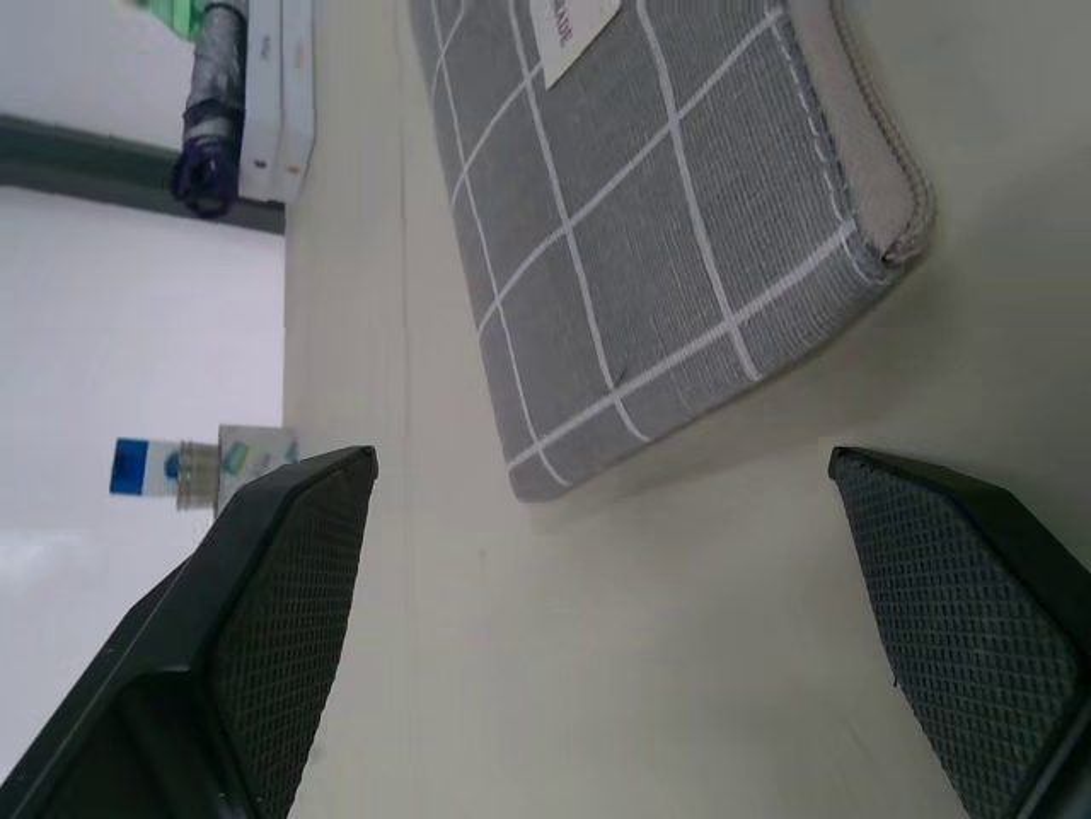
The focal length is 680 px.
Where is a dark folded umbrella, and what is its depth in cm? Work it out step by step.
Pixel: (213, 94)
Endpoints: (185, 106), (245, 111)
Span in the image = sqrt((245 - 185)^2 + (111 - 106)^2) = 60 px
True span ≈ 5.0 cm
Depth = focal length * true span / span in the image = 680 * 5.0 / 60 = 56.7 cm
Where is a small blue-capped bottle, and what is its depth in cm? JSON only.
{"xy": [145, 466], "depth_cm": 51.5}
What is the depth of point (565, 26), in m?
0.144
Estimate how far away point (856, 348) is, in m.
0.097
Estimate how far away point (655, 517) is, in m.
0.139
